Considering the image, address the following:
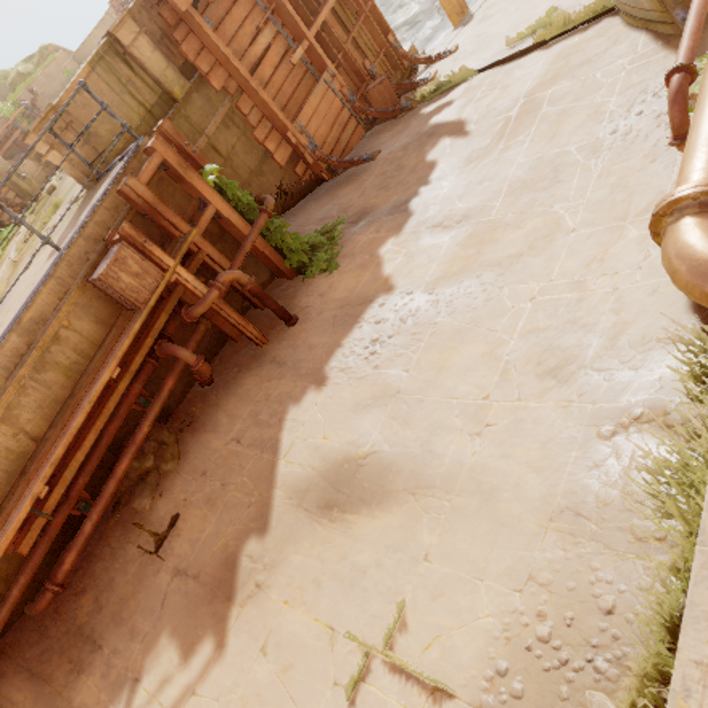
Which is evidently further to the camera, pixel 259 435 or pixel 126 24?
pixel 126 24

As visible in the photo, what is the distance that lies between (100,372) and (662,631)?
19.7 ft

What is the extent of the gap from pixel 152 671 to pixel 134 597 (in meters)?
1.02

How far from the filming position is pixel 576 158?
286 inches

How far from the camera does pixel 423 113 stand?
11.4m

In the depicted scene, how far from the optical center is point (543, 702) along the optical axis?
3117 millimetres

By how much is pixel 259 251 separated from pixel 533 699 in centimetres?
687

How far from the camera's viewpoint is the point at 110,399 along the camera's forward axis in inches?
249

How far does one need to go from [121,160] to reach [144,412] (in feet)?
12.7

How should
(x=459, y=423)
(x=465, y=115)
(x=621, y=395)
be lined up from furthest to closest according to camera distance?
1. (x=465, y=115)
2. (x=459, y=423)
3. (x=621, y=395)

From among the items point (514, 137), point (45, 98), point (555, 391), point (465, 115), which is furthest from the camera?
point (45, 98)

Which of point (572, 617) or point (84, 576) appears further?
point (84, 576)

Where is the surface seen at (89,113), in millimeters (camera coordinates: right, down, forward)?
(-4491, -4021, 8580)

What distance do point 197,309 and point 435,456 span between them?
379 centimetres

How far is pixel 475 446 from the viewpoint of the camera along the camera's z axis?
16.1ft

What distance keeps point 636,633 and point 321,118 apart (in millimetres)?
11173

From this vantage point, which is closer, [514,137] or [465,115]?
[514,137]

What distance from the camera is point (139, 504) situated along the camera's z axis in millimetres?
6323

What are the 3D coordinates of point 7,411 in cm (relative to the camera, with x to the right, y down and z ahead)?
(-421, 70, 576)

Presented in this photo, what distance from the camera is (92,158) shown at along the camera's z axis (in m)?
8.46

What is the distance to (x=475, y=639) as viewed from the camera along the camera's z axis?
362 centimetres

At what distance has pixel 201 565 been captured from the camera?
5.46 meters

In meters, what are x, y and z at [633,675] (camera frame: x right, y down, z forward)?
(1.56, 1.83, 2.97)
